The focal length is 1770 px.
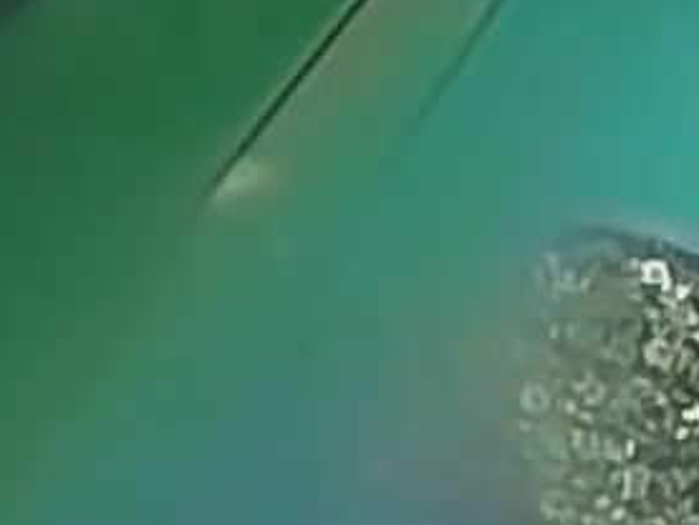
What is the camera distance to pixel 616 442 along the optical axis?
414 mm

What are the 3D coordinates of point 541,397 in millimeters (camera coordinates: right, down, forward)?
(45, 32, 424)

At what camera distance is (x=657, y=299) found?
0.453m

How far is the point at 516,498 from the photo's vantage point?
40.6cm

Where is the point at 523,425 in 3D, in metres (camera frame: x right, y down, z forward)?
(0.041, 0.038, 0.418)

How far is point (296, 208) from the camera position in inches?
23.66

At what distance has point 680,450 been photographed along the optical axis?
0.412m

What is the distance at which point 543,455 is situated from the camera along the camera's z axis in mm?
411

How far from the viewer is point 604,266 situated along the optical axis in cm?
47.7

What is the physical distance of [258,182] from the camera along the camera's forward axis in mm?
590

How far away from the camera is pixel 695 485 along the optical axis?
406 millimetres
